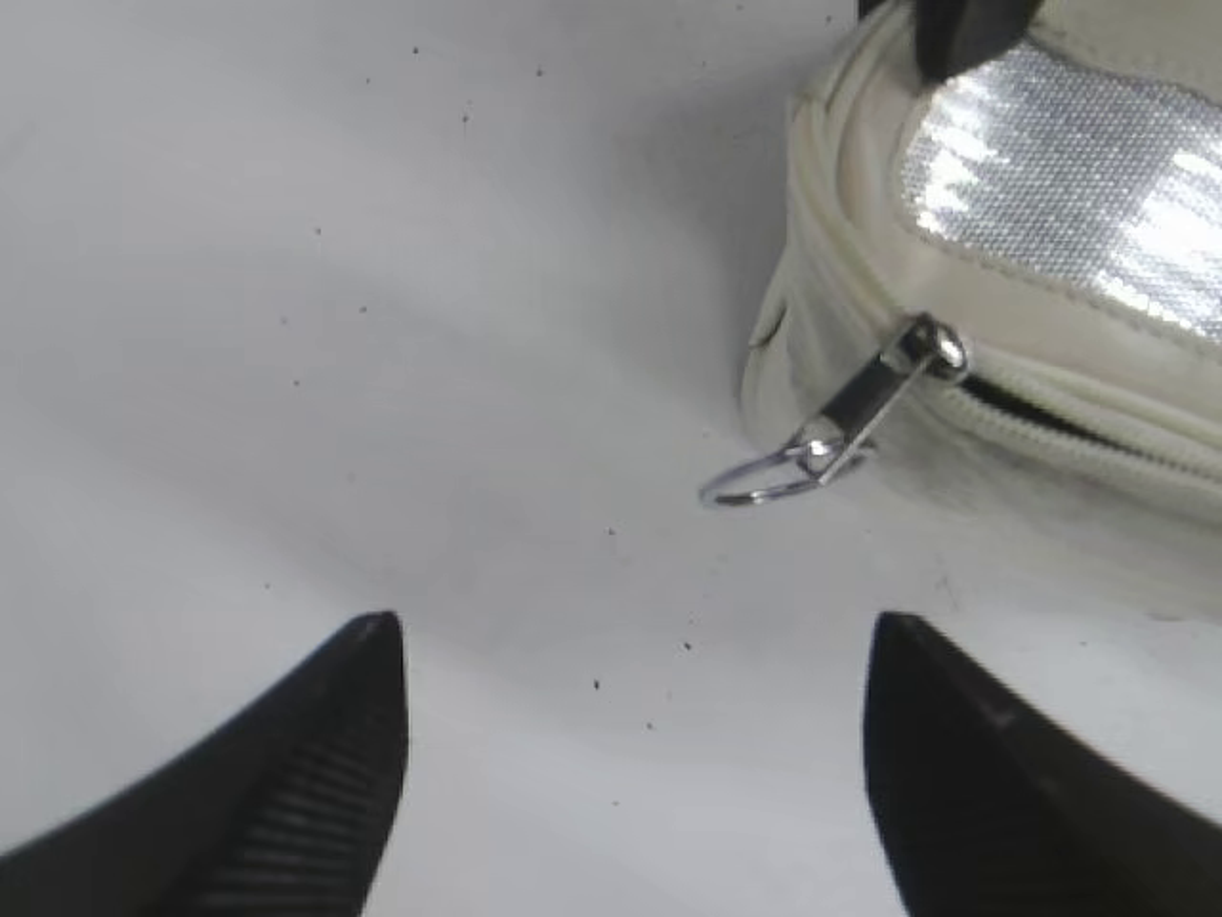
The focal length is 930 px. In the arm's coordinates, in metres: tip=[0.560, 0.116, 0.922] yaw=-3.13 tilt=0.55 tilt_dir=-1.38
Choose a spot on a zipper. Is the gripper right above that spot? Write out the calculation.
Zipper: pixel (841, 430)
Spot straight below the gripper: (683, 642)
Gap right in the image ≈ 0.030 m
Gap up in the image ≈ 0.038 m
Image right, in the arm's axes = (cos(yaw), sin(yaw)) = (cos(-3.13), sin(-3.13)) = (-1.000, -0.012)
Image up, in the arm's axes = (-sin(yaw), cos(yaw)) = (0.012, -1.000)
Move = gap right * image right + gap up * image up = 0.030 * (-1.000, -0.012) + 0.038 * (0.012, -1.000) = (-0.030, -0.038) m
Goal = tip + move = (0.560, 0.116) + (-0.030, -0.038) = (0.530, 0.078) m
Distance to move = sqrt((-0.030)^2 + (-0.038)^2) = 0.048 m
Lined up (within 0.02 m)? 0.048 >= 0.02, so no
